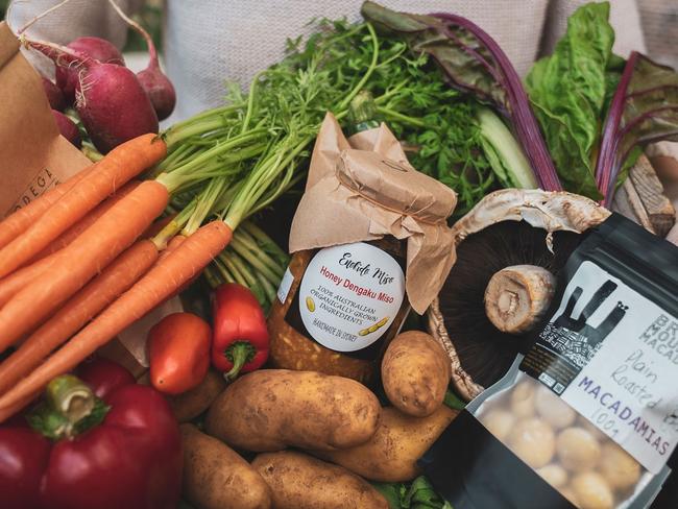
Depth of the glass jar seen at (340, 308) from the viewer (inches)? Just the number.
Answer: 18.1
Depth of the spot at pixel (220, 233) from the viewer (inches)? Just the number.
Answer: 18.6
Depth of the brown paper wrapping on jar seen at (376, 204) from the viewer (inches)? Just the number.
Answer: 17.7
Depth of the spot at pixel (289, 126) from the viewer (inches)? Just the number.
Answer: 20.1
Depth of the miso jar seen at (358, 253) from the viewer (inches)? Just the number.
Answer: 17.8
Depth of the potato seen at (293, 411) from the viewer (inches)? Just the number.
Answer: 17.3
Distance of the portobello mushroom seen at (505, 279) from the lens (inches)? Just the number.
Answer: 18.5
